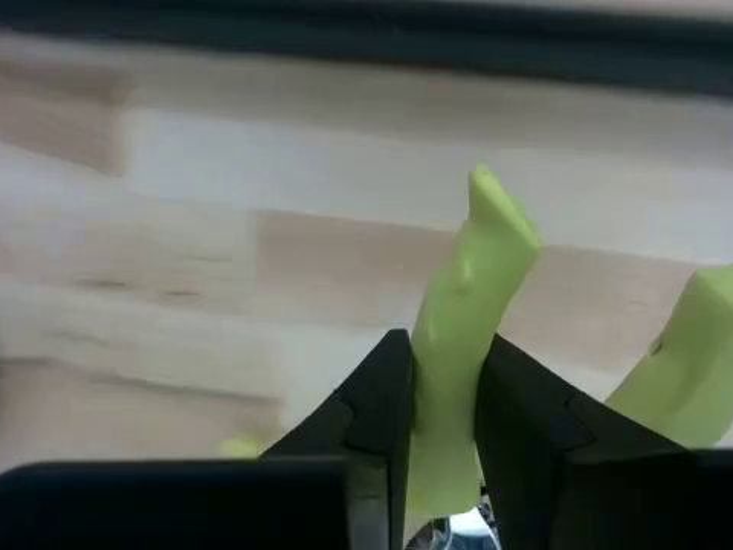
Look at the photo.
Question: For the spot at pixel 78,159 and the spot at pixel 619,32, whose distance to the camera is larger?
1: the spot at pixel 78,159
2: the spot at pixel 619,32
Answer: 1: the spot at pixel 78,159

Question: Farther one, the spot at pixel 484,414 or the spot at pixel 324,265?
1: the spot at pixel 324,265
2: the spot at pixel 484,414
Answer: 1: the spot at pixel 324,265

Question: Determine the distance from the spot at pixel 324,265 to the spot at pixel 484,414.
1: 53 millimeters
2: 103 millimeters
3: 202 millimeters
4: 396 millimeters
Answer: 2: 103 millimeters

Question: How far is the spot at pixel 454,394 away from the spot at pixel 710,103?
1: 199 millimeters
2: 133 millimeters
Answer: 2: 133 millimeters

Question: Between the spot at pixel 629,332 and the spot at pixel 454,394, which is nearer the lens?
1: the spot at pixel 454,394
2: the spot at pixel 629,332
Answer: 1: the spot at pixel 454,394

